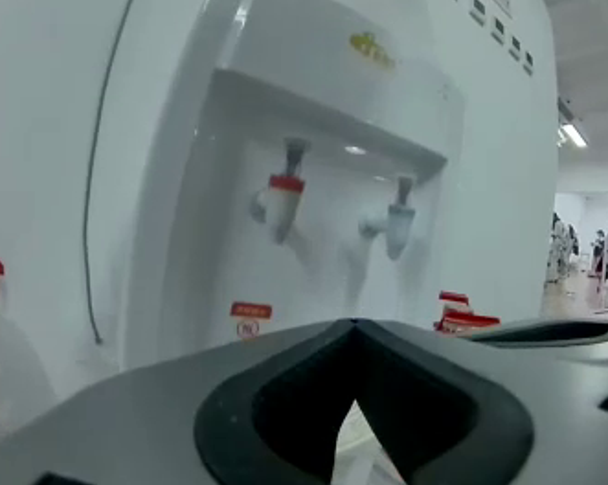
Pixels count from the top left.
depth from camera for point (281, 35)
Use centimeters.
Point (281, 35) is at a depth of 17.1 cm.

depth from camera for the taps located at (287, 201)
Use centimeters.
The taps located at (287, 201) is at a depth of 23.4 cm.

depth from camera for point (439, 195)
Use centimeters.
Point (439, 195) is at a depth of 27.2 cm.

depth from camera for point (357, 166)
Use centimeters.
Point (357, 166) is at a depth of 25.2 cm.

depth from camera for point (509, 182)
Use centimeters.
Point (509, 182) is at a depth of 74.8 cm.

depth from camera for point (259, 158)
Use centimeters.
Point (259, 158) is at a depth of 21.7 cm.

